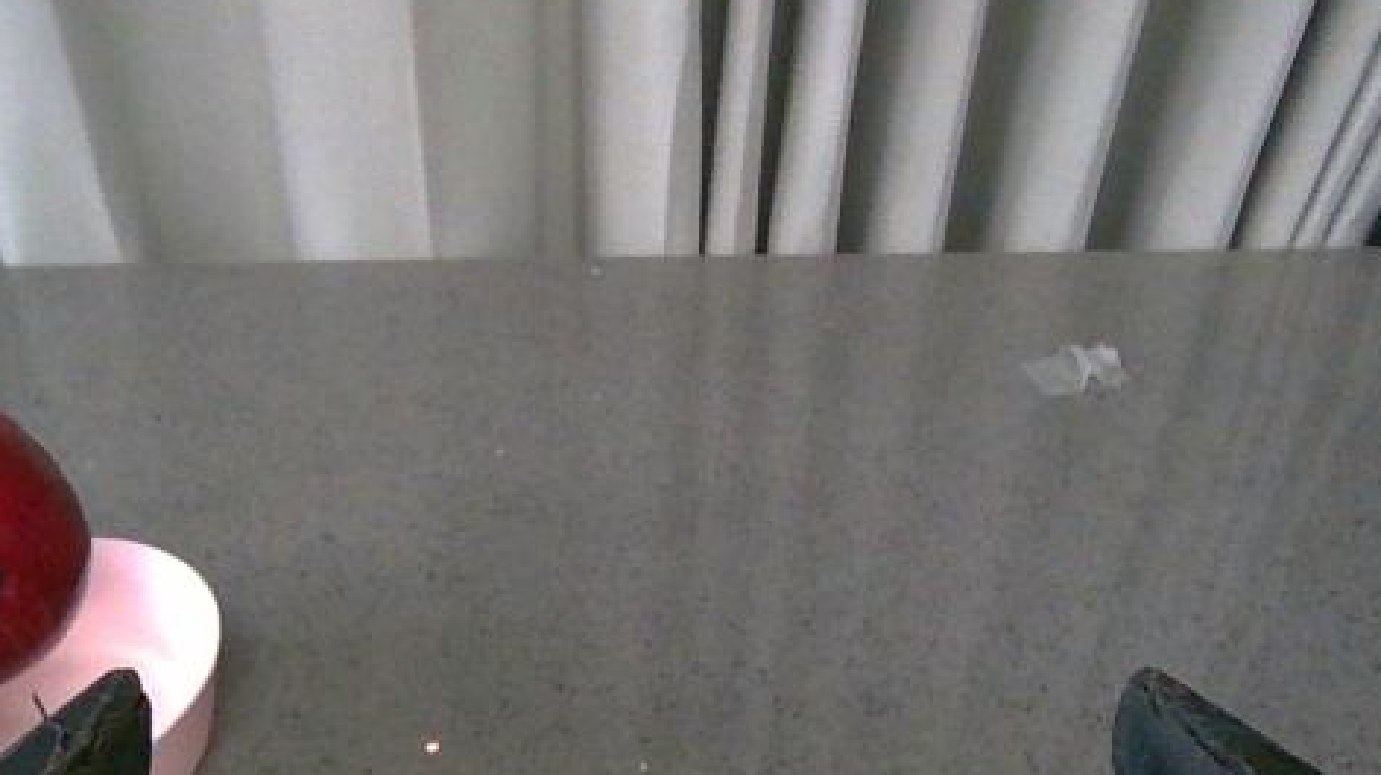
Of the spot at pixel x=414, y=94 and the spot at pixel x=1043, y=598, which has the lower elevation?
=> The spot at pixel x=1043, y=598.
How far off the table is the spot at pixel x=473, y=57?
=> 13cm.
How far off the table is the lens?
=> 30cm.
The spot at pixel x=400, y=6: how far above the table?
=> 16cm.
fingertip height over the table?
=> 23cm.
